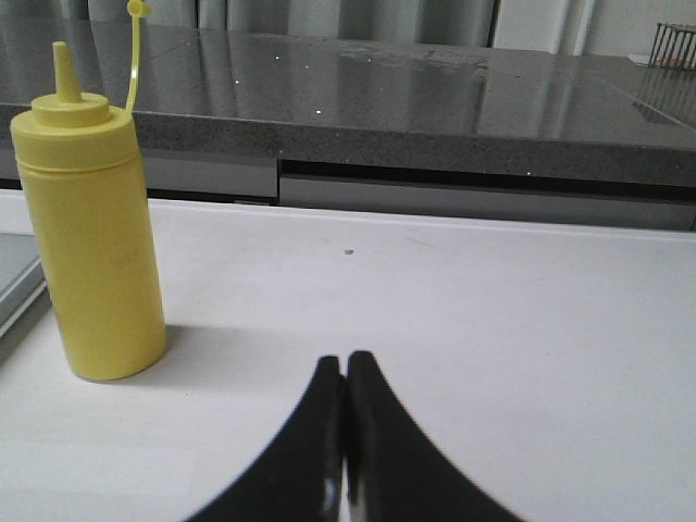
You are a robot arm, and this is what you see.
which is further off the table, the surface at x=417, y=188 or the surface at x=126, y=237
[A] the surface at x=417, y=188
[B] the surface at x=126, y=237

B

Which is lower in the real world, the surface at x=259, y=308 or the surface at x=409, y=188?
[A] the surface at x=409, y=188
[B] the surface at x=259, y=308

B

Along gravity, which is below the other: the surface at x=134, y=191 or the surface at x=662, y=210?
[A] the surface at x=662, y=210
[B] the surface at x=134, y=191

A

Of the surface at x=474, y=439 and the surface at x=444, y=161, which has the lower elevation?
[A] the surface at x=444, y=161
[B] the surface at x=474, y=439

B

